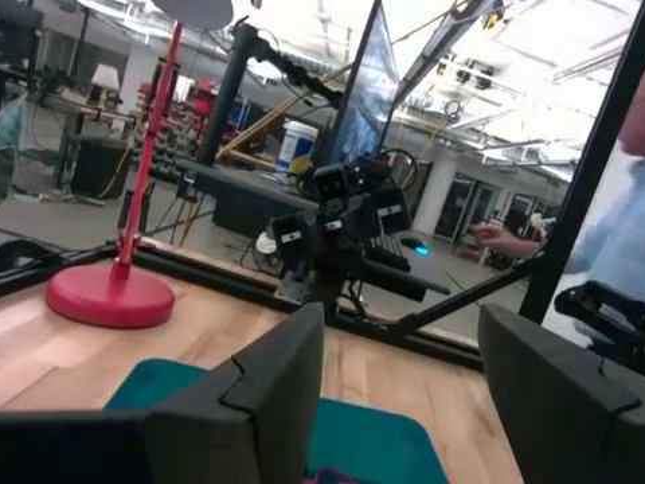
Question: distance left right from fingers to the teal-blue bin located at (370, 442)? Measure in cm.
Answer: 0.5 left

Question: Going 10 cm along the direction the fingers point: short of the teal-blue bin located at (370, 442) still? Yes or no?
Answer: yes

Question: The teal-blue bin located at (370, 442): how far above or below the gripper axis, as the wrist camera sees it? Measure in cm.
Answer: 25.0 down

